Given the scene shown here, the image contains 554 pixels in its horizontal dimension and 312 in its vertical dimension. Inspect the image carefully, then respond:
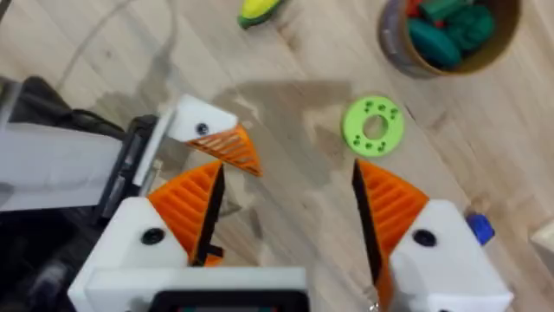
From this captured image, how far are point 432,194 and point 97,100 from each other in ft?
1.69

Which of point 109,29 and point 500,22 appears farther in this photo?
point 109,29

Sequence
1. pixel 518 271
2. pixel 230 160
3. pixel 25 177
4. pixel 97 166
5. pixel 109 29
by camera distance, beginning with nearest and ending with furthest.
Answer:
pixel 25 177, pixel 97 166, pixel 230 160, pixel 109 29, pixel 518 271

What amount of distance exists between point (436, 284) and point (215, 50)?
16.12 inches

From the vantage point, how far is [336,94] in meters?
0.46

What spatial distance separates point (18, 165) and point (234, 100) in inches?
11.15

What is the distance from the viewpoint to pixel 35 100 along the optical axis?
26.6 cm

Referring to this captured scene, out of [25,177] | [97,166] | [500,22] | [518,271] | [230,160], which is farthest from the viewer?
[518,271]

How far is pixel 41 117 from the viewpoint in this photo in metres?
0.26

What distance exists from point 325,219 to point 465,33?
31.4cm

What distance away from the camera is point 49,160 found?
0.694ft

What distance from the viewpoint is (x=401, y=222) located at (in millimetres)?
117

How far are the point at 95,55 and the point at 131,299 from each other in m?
0.41

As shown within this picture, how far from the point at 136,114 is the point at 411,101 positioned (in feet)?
1.30

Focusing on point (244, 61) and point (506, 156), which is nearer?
point (244, 61)

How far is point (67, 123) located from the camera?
10.30 inches

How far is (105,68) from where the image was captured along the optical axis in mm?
429

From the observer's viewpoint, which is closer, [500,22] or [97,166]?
[97,166]

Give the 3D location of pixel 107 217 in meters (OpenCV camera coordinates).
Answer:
(-0.147, 0.057, 0.269)

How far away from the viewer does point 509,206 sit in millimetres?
511

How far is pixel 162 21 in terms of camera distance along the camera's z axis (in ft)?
1.38

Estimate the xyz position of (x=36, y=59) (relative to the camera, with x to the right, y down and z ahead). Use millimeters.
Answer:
(-324, -122, 420)

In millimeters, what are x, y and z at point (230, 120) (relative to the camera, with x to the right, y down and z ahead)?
(-44, -27, 278)
